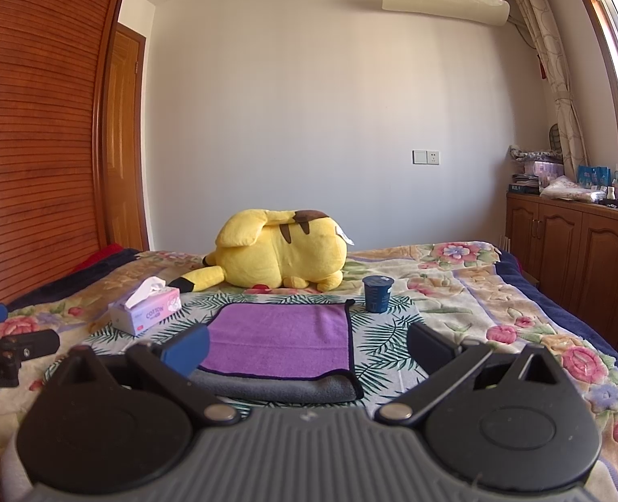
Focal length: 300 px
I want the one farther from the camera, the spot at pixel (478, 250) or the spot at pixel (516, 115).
the spot at pixel (516, 115)
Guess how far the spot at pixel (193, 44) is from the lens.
about 1.62 m
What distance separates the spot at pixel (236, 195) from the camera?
about 1.84 m
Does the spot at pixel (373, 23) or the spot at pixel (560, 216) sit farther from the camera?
the spot at pixel (373, 23)
